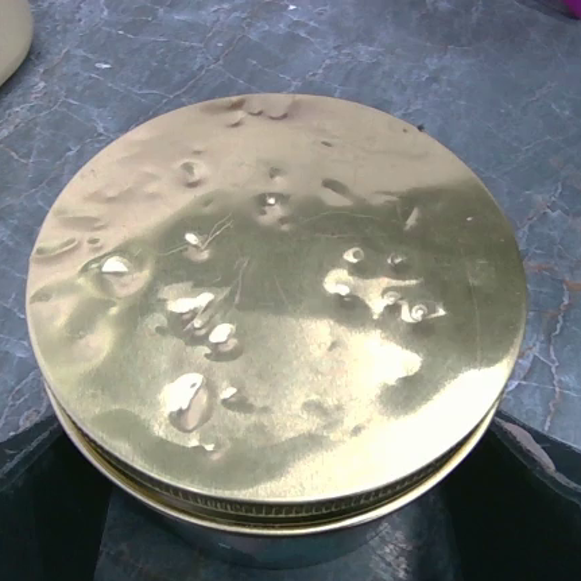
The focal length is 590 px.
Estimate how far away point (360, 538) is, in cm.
13.1
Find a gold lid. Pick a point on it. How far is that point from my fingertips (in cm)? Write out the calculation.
Where the fingertips would meet: pixel (279, 398), depth ≈ 14.9 cm
Gold lid: pixel (279, 293), depth ≈ 9.0 cm
Ahead = object depth - fingertip depth = 9.0 - 14.9 = -5.9 cm
Right of the fingertips ≈ 0.1 cm
Down from the fingertips ≈ -2.4 cm
Straight-line distance = sqrt(ahead^2 + right^2 + down^2) = sqrt((-5.9)^2 + 0.1^2 + (-2.4)^2) = 6.4 cm
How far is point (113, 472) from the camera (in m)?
0.089
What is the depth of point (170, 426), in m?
0.080
